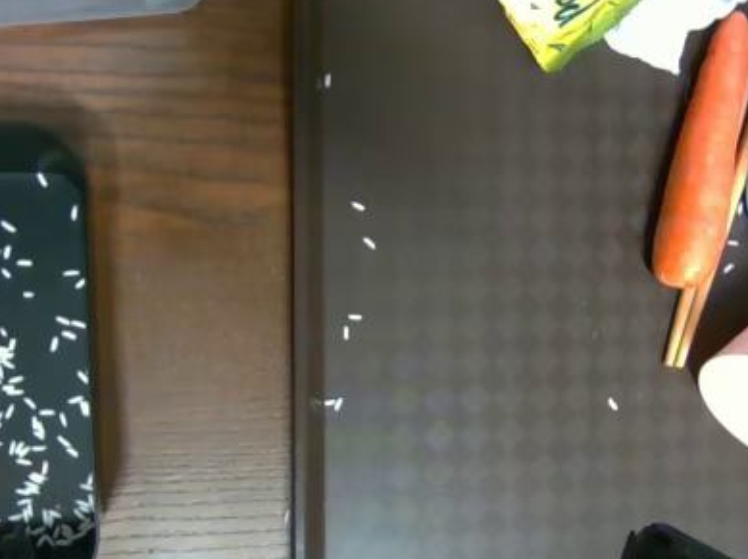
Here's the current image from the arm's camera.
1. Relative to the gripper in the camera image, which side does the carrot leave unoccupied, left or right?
left
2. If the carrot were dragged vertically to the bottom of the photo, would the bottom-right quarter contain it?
yes
